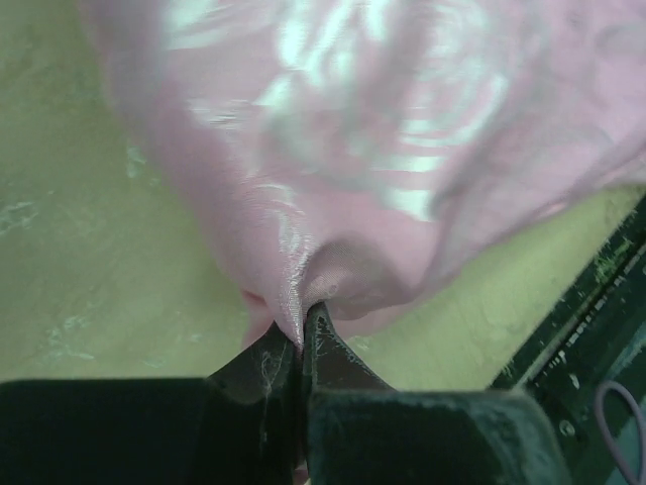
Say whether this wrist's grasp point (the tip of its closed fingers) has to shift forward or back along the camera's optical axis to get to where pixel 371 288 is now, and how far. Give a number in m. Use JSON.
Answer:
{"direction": "forward", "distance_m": 0.036}

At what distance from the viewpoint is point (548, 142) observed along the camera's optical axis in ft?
1.101

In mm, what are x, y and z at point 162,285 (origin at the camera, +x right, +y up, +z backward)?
(-128, -30, -301)

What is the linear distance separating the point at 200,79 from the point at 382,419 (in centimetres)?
25.1

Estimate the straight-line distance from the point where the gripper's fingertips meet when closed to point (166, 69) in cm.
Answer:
18.8

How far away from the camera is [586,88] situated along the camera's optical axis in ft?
1.181

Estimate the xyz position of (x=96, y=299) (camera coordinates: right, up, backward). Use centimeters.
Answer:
(-17.1, -3.9, -28.7)

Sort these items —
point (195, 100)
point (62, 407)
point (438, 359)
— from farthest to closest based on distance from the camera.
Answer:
1. point (438, 359)
2. point (195, 100)
3. point (62, 407)

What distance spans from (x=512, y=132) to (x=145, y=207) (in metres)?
0.300

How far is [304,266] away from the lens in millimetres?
150

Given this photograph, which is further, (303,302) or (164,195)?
(164,195)

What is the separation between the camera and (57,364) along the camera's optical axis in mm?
276

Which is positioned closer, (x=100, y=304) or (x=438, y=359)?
(x=100, y=304)

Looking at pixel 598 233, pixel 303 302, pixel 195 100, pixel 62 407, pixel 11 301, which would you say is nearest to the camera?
pixel 62 407

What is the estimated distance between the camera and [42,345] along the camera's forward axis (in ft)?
0.901

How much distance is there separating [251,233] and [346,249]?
0.136 feet

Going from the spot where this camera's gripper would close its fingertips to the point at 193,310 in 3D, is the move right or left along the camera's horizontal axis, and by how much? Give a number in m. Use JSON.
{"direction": "left", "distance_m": 0.097}

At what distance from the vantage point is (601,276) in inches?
17.02

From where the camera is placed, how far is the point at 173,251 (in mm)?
305

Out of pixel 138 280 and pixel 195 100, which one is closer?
pixel 195 100

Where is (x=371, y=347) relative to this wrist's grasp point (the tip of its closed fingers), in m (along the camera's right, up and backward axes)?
(0.047, -0.064, -0.198)

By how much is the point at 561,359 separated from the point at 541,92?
0.877ft

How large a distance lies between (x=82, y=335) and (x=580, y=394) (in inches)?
18.55

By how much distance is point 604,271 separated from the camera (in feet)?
1.424

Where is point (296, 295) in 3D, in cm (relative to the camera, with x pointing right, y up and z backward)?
(-1.1, -1.7, -13.8)

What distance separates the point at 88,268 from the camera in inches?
11.29

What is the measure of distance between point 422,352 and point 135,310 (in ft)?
0.807
